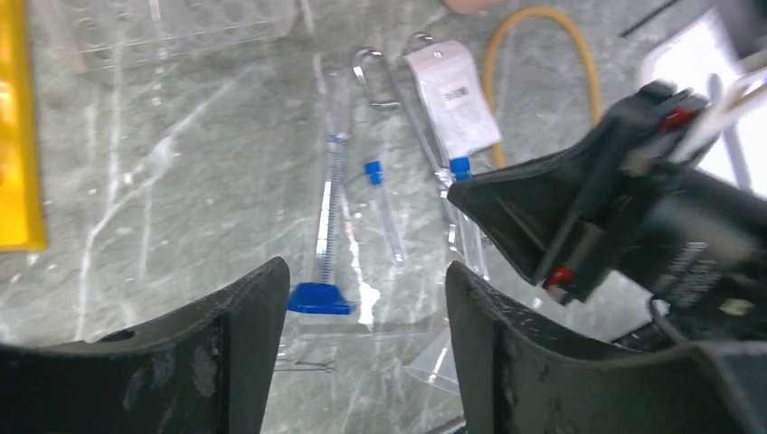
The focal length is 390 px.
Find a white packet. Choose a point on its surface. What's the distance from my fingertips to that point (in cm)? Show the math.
Where the fingertips would meet: pixel (366, 265), depth ≈ 14.9 cm
White packet: pixel (443, 67), depth ≈ 32.0 cm
Forward = object depth − fingertip depth = 32.0 − 14.9 = 17.1 cm
Right of the fingertips ≈ 5.6 cm
Down from the fingertips ≈ -14.2 cm
Total distance = √(forward² + right² + down²) = √(17.1² + 5.6² + (-14.2)²) = 22.9 cm
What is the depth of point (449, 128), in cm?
32.2
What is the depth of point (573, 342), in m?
0.07
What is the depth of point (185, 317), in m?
0.09
